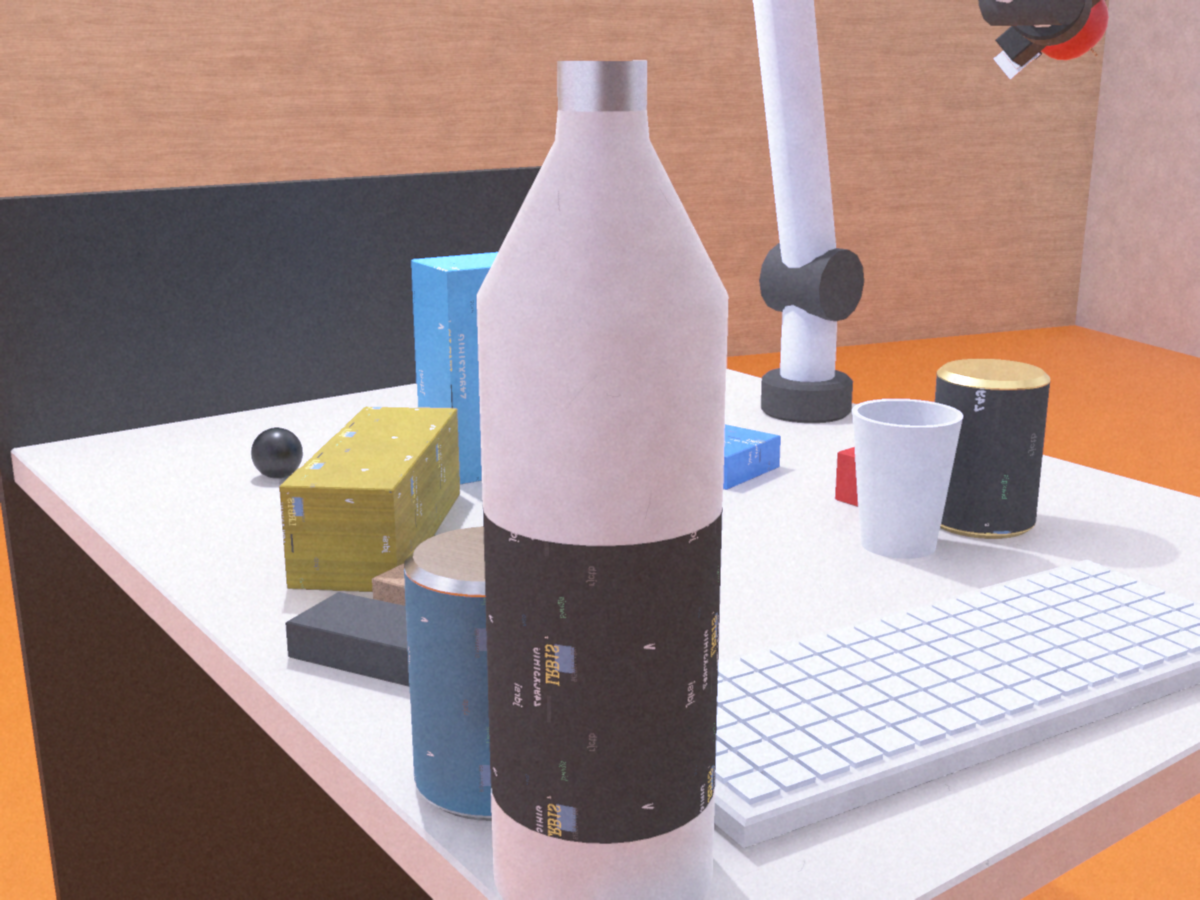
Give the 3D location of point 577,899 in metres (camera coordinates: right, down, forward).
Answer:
(-0.008, 0.165, 0.479)

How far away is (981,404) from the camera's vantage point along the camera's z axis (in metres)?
0.855

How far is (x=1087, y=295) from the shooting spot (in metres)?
4.601

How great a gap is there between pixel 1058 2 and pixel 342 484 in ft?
2.453

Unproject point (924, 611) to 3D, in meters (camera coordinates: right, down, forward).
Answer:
(0.181, 0.090, 0.725)

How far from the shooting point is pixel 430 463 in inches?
34.28

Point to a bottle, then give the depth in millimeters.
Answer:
(602, 515), 435 millimeters

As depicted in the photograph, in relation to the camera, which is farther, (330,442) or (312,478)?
(330,442)

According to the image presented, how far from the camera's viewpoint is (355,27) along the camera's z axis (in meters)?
3.495

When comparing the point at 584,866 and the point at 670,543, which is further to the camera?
the point at 584,866

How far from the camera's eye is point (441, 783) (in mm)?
554

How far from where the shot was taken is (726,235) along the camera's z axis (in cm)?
406.7

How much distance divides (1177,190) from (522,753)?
4257 millimetres

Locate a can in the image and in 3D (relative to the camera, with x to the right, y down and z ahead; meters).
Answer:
[994,446], at (0.260, -0.002, 0.860)

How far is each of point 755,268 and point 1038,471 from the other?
3316mm

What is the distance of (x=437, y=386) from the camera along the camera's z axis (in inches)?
39.04

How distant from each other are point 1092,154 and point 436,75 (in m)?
2.333

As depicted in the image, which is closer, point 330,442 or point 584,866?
point 584,866

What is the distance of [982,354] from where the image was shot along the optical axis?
4212mm
